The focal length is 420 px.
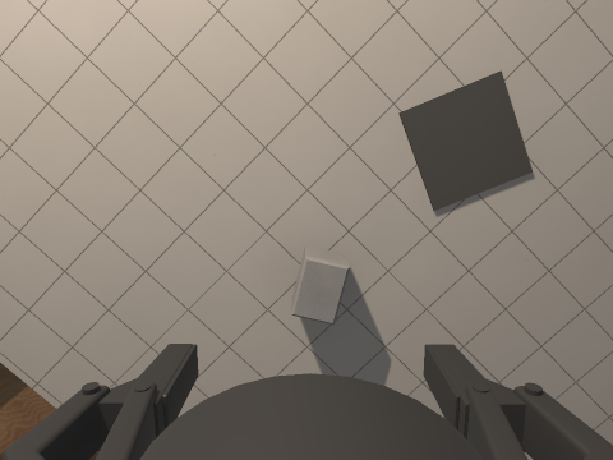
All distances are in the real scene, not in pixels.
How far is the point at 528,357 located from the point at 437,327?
0.07 metres

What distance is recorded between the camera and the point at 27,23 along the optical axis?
25.1cm

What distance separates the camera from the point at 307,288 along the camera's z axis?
245mm

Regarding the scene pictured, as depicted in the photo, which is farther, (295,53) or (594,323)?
(594,323)

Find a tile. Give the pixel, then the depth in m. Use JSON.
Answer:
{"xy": [466, 141], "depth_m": 0.262}

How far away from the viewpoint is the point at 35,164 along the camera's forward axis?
0.27 metres

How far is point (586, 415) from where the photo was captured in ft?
0.98

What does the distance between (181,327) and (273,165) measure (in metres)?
0.12

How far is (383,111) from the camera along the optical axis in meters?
0.26

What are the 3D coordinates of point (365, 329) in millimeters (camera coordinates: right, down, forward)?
(40, 67, 285)

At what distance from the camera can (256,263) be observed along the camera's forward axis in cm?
27.7

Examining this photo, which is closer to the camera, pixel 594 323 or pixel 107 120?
pixel 107 120

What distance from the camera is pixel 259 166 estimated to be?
266 millimetres

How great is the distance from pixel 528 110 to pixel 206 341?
0.832 ft

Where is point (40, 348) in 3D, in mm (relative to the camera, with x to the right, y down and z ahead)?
(-180, 80, 286)

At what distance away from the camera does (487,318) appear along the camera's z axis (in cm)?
28.5

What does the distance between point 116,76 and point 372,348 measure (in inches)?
9.34
